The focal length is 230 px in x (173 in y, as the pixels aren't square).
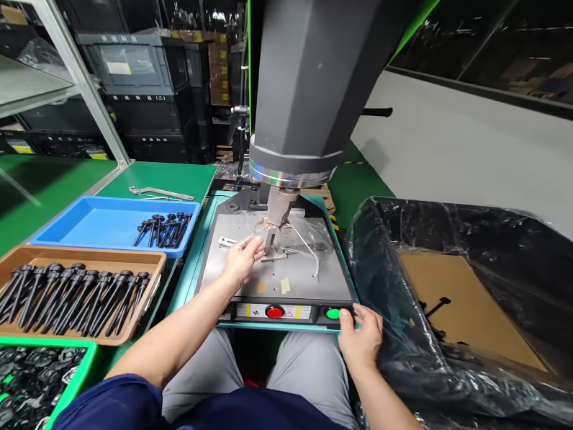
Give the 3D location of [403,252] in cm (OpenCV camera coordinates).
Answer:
(44.9, 20.1, 97.5)

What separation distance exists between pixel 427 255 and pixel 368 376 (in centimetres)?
75.6

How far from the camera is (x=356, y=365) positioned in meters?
0.410

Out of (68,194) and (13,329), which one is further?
(68,194)

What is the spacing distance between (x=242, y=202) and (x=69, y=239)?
546 millimetres

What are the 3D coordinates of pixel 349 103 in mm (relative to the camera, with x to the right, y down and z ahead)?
(66, -163, 271)

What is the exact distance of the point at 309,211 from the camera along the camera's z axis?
854 mm

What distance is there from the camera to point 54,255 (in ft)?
1.611

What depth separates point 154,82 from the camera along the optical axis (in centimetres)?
108.2

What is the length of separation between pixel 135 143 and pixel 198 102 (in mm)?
711

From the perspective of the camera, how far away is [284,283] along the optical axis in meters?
0.556

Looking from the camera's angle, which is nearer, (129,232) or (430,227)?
(129,232)

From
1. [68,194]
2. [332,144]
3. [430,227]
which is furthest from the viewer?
[68,194]

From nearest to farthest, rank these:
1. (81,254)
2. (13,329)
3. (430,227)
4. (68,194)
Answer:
1. (13,329)
2. (81,254)
3. (430,227)
4. (68,194)

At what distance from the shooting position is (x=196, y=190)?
1.043 meters

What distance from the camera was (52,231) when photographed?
0.511m

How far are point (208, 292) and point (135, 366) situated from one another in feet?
0.503

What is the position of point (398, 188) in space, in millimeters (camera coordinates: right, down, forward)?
(975, -307, 2257)

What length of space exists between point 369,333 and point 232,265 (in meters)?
0.310

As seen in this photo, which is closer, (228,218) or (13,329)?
(13,329)

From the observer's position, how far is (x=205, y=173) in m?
1.075

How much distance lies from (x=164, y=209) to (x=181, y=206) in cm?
6.0

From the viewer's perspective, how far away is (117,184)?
0.958 m
